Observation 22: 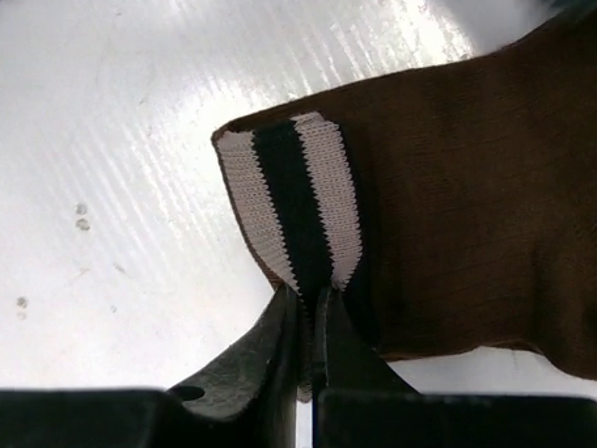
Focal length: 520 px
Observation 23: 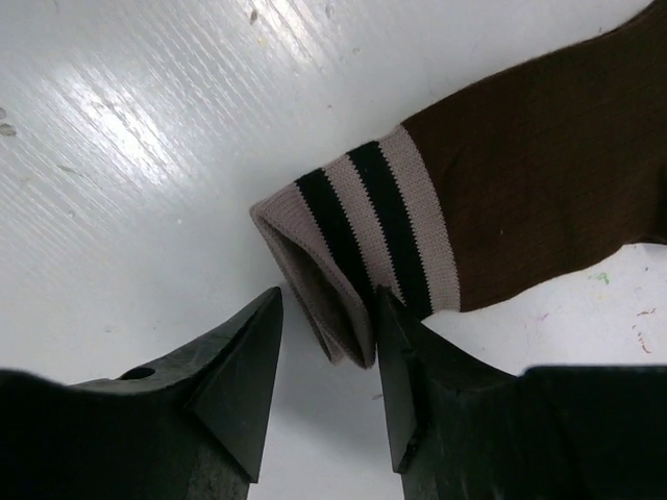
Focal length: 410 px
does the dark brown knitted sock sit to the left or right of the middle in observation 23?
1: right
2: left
1
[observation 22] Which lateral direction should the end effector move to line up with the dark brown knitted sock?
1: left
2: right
2
